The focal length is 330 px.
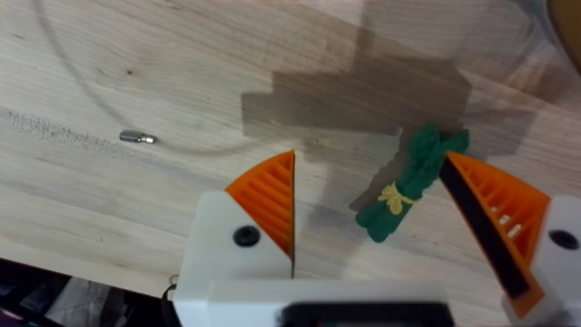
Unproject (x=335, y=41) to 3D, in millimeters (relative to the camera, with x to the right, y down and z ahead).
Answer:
(24, -64, 169)

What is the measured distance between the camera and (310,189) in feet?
0.73

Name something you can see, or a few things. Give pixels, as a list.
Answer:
- small screw (138,137)
- slender dark green vegetable (408,186)

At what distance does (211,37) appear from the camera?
0.17m

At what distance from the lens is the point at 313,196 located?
0.23 meters

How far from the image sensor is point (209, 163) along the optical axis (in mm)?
219

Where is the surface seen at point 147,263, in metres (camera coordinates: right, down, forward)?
(-0.120, 0.083, 0.284)

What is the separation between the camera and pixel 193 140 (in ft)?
0.69

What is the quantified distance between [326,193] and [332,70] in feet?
0.27

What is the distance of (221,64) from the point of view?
182mm

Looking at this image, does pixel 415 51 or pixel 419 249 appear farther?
pixel 419 249

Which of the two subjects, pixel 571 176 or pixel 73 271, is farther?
pixel 73 271

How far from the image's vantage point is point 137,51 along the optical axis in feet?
0.60

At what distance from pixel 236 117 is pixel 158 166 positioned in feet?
0.23

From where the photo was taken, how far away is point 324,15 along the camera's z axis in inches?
6.43

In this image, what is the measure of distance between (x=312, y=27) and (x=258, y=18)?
28 mm

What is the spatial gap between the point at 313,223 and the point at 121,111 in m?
0.15
